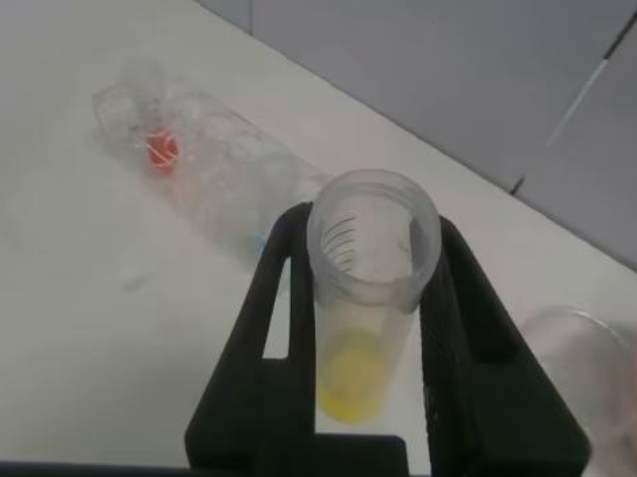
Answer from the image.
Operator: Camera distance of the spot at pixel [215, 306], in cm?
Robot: about 37.4cm
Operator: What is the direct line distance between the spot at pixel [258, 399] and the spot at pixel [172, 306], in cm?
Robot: about 31.9cm
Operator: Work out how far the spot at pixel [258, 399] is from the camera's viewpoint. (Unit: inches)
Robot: about 2.9in
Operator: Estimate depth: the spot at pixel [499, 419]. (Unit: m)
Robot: about 0.068m
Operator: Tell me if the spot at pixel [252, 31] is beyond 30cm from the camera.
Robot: yep
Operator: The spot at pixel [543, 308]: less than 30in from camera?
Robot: yep
